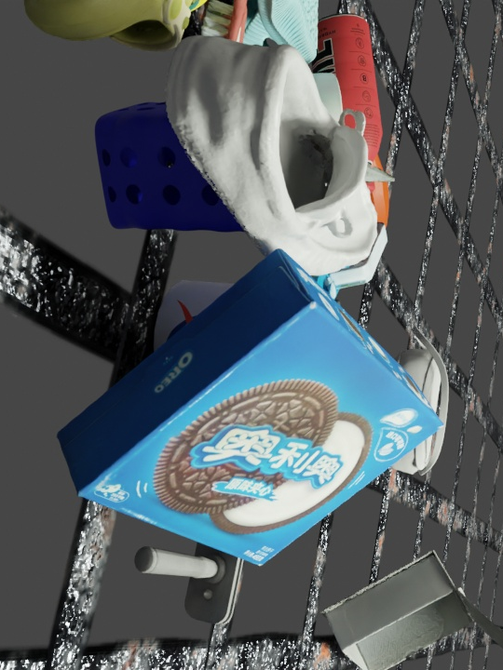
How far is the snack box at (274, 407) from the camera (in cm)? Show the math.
Edge pixels: (82, 498), (328, 293)
Actual span ≈ 23.2 cm
Span in the image = √((328 − 82)² + (498 − 293)²) = 320 px
Focal length ≈ 850 px
Distance = focal length × actual span / span in the image = 850 × 23.2 / 320 = 61.6 cm
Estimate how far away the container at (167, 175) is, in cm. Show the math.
Edge pixels: (110, 223), (238, 223)
Actual span ≈ 8.8 cm
Span in the image = 238 − 110 = 128 px
Distance = focal length × actual span / span in the image = 850 × 8.8 / 128 = 58.4 cm
